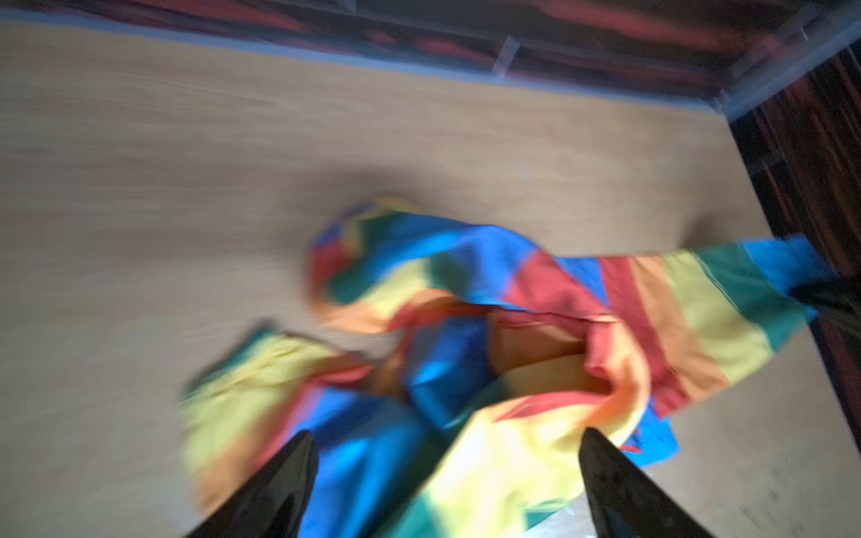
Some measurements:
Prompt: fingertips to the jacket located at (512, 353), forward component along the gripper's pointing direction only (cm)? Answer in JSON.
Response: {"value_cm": 14.0}

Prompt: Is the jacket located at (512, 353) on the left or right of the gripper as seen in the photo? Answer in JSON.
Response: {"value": "right"}

